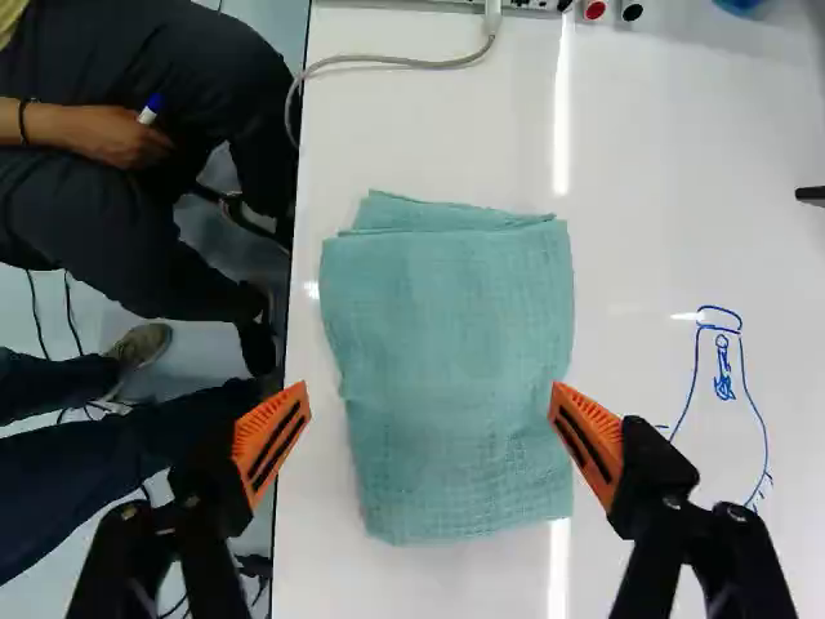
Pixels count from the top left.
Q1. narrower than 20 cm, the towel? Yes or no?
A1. yes

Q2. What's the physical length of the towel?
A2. I'd guess 24.3 cm.

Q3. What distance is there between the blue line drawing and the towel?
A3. My estimate is 22.8 cm.

